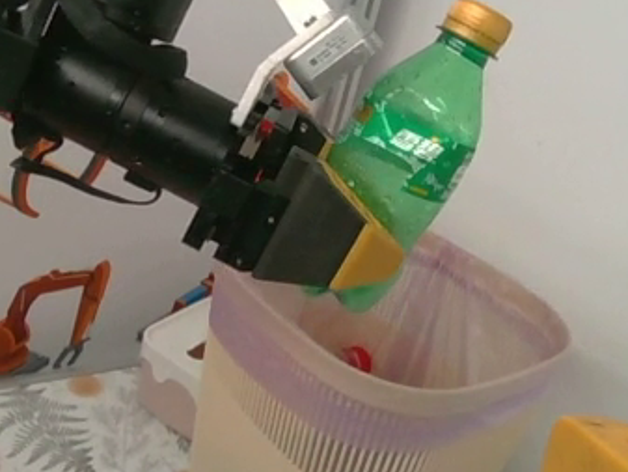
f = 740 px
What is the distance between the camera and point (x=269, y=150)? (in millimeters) ~350 millimeters
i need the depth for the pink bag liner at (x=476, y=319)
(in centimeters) ~69.0 centimeters
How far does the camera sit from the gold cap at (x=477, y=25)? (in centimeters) ~34.6 centimeters
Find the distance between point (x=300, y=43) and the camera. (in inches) ~13.4 inches
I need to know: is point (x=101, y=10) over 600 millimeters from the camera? No
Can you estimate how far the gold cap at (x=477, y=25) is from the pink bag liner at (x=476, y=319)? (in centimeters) ~39.1 centimeters
